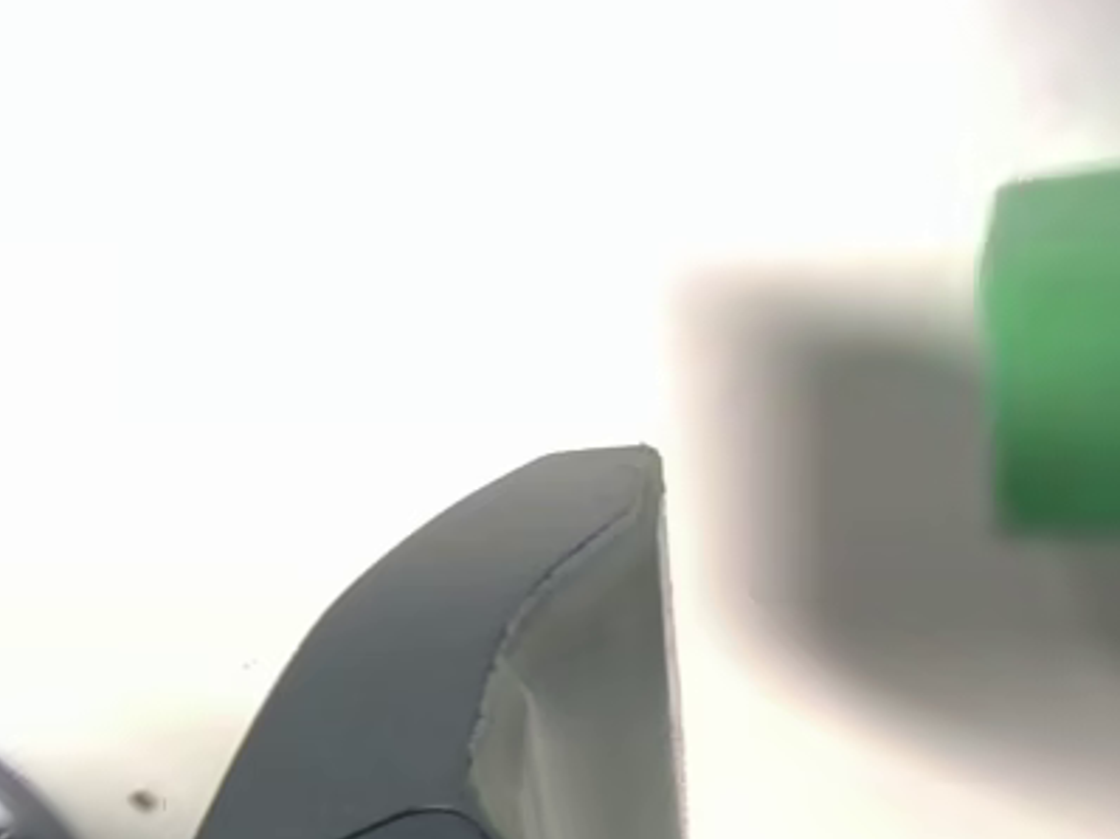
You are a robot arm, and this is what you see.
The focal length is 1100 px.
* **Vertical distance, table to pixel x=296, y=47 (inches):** 0.0
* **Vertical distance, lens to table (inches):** 7.1
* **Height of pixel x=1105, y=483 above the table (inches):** 1.5
